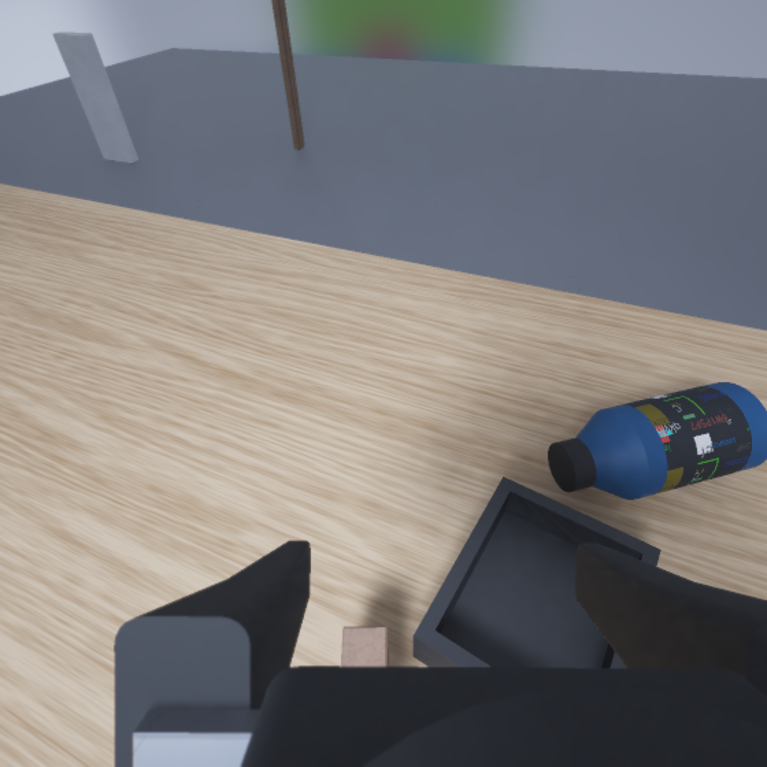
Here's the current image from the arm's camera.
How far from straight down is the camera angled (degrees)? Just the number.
46
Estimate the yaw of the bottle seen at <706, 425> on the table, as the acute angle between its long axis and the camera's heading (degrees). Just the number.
77
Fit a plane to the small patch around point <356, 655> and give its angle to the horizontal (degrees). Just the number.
0
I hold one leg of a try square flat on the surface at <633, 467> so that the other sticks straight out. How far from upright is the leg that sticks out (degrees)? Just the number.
61
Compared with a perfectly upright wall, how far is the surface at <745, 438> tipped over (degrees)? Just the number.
39
